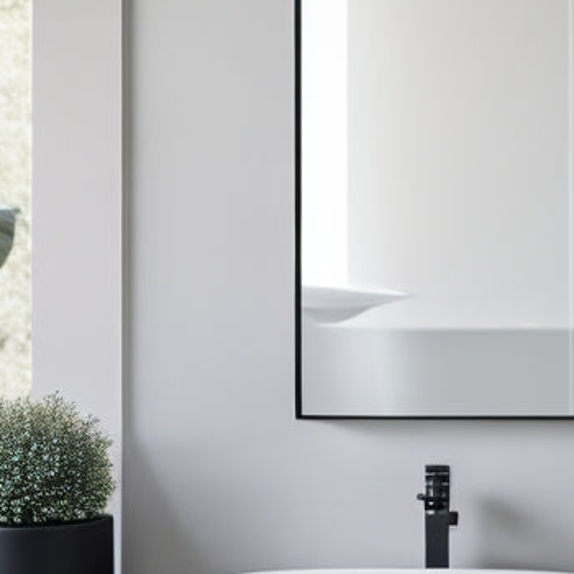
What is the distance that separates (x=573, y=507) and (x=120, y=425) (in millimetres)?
671

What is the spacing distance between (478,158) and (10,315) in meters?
0.80

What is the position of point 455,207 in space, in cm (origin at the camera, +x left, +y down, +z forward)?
(-25, -12, 214)

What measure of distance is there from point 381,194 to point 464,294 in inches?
7.5

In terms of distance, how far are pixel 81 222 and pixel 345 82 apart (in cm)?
44

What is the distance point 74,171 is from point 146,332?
0.84ft

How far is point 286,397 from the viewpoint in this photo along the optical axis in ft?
7.11

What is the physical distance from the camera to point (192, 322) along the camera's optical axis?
7.17 ft

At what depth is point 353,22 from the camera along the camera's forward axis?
7.05ft

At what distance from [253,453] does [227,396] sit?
9 cm

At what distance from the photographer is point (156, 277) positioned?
2.19 m

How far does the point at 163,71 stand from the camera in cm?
219

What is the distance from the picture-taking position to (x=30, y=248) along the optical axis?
2.30 metres

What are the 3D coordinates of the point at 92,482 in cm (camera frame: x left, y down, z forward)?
(26, 26, 201)

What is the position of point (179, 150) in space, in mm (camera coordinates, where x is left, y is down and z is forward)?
(157, -202, 2189)

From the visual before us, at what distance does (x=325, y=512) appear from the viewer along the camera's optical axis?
2157 mm

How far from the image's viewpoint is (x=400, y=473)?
2145 millimetres

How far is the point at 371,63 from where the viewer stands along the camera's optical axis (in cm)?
215
